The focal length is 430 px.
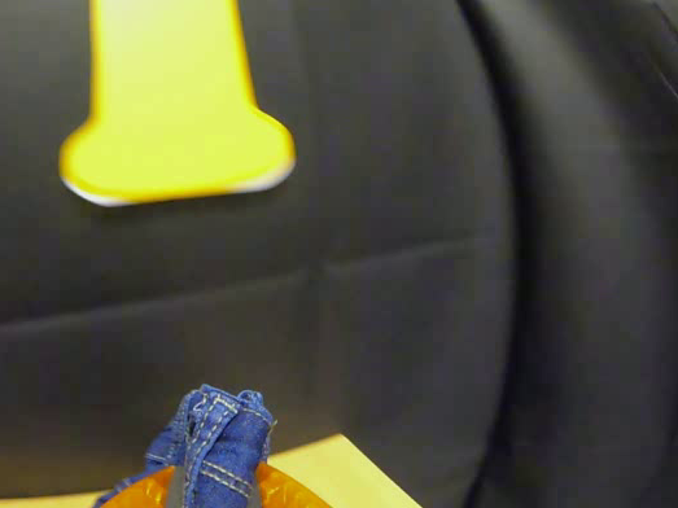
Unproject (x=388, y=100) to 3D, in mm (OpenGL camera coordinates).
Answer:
(59, 173, -397)

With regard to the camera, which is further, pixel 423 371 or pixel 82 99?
pixel 423 371

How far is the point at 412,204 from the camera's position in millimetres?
435

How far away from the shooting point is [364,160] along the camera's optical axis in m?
0.393

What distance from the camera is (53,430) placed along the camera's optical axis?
285 millimetres

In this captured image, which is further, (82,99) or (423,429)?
(423,429)

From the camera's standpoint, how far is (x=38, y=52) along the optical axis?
224mm

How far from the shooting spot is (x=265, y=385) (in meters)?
0.397

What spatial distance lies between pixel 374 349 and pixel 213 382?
18.5 cm

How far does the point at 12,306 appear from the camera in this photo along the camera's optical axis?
0.249m

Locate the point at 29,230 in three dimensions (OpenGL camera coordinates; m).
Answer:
(-0.228, 0.025, -0.248)

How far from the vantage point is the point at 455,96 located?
17.87 inches

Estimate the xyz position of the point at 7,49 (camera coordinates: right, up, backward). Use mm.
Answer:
(-235, 193, -209)

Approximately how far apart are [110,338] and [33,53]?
0.281 metres

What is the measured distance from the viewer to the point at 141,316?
1.027 ft

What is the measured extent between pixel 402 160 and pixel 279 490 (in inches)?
14.66

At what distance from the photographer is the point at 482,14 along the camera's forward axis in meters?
0.458

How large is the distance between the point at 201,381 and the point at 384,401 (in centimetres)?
24.3

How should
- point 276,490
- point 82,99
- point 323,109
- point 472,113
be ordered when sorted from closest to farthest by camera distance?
point 276,490, point 82,99, point 323,109, point 472,113

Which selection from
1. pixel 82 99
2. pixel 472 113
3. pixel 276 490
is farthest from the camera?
pixel 472 113

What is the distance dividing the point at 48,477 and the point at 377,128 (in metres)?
0.522

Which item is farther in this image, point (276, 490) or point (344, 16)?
point (344, 16)

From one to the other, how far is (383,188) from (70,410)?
0.383 m
